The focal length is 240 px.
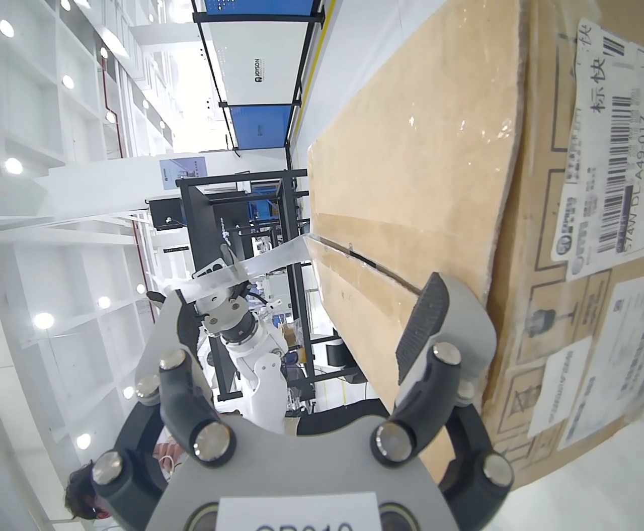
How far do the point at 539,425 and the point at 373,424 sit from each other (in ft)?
0.28

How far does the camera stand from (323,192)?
0.839 feet

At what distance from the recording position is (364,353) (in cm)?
21.3

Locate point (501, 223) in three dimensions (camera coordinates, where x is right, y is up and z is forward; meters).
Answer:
(0.061, 0.014, 0.074)

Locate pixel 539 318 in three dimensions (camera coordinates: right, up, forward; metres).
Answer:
(0.077, -0.017, 0.076)

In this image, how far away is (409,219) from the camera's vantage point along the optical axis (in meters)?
0.12

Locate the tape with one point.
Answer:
(272, 260)

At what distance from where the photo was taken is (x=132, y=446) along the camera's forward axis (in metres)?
0.06

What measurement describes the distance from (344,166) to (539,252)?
0.15 metres

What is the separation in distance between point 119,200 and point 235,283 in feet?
13.69

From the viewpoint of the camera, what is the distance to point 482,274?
81 millimetres

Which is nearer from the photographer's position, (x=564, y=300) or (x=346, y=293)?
(x=564, y=300)

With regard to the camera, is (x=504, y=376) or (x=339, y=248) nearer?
(x=504, y=376)

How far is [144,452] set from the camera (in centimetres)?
6.5

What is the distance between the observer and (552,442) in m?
0.10

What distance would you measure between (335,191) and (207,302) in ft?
0.85

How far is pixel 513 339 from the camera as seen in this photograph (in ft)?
0.26

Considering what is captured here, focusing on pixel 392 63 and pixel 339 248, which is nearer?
pixel 392 63
